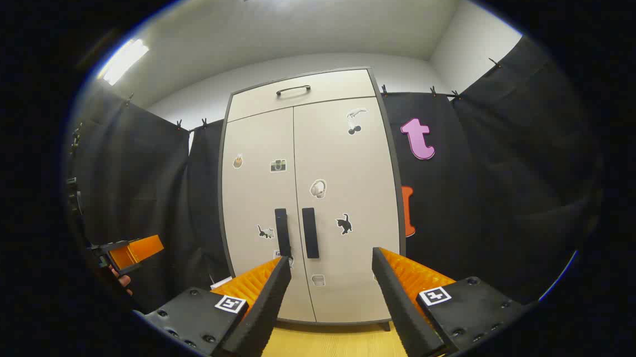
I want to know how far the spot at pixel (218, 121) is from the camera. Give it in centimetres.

roughly 103.2 centimetres

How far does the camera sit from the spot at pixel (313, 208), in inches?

roughly 18.2 inches

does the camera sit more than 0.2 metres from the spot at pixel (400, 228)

yes

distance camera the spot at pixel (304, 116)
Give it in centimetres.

roughly 51.8 centimetres

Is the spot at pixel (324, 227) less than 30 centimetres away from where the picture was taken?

no

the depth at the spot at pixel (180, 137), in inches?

roughly 36.9 inches

